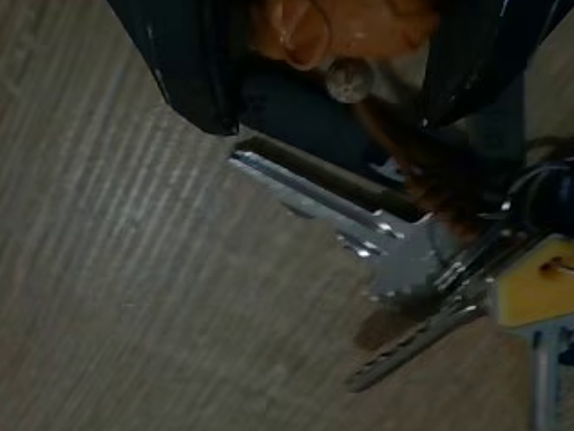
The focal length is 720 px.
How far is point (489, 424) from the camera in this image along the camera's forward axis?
0.507 feet

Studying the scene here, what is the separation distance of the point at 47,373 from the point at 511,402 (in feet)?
0.316

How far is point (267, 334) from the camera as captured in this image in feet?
0.461

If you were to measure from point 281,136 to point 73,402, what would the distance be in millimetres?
75

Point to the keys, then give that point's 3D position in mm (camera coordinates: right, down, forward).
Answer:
[477,254], at (33, 7, 125)

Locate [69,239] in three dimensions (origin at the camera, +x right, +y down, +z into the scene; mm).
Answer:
(-39, 4, 128)

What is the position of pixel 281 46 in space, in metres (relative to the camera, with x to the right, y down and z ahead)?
(-0.001, -0.025, 0.105)

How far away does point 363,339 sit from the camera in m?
0.142

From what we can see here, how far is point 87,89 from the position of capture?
0.372ft

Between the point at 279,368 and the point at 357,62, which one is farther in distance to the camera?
the point at 279,368

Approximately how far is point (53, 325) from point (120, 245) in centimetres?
2.4

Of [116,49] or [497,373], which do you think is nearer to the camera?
[116,49]

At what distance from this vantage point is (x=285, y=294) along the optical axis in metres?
0.136

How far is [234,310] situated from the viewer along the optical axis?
13.8 cm

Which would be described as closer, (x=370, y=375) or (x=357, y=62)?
(x=357, y=62)

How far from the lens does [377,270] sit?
13.2 cm

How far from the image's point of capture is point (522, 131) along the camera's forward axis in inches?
4.62

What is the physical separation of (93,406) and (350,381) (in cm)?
5.4
